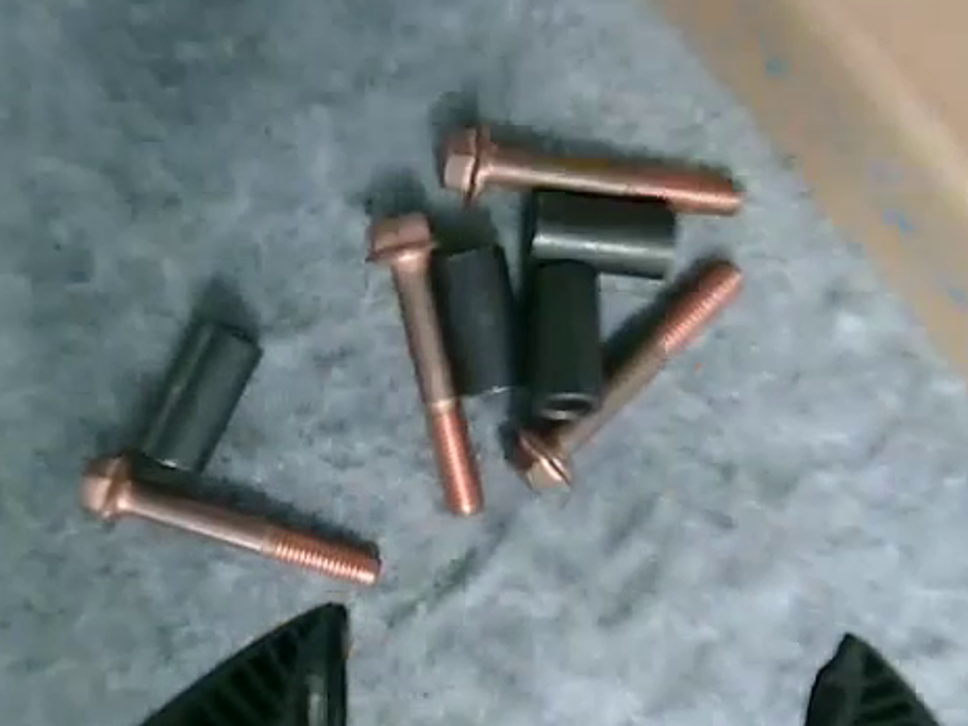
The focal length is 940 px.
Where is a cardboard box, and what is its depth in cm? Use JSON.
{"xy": [962, 199], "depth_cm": 19.1}
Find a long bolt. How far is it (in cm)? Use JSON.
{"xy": [539, 453], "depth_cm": 22.8}
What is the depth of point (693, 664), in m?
0.247
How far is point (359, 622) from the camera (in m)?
0.243
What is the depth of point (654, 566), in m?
0.244
